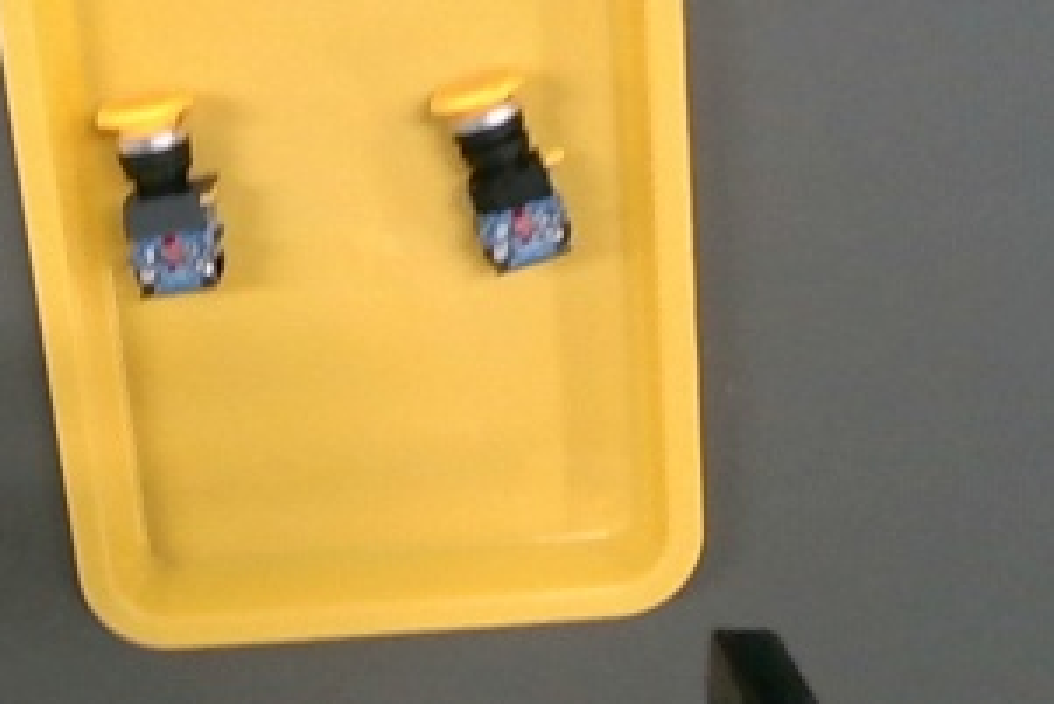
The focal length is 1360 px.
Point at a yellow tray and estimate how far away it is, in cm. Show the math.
Pixel: (358, 439)
Opposite edges: (34, 256), (687, 204)
Apparent span = √((687 − 34)² + (256 − 204)²) = 655 px
Actual span ≈ 26.3 cm
Depth = focal length × actual span ÷ apparent span = 1360 × 26.3 ÷ 655 = 54.6 cm
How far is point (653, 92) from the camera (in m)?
0.531
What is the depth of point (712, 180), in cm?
56.5
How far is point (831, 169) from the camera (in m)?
0.564
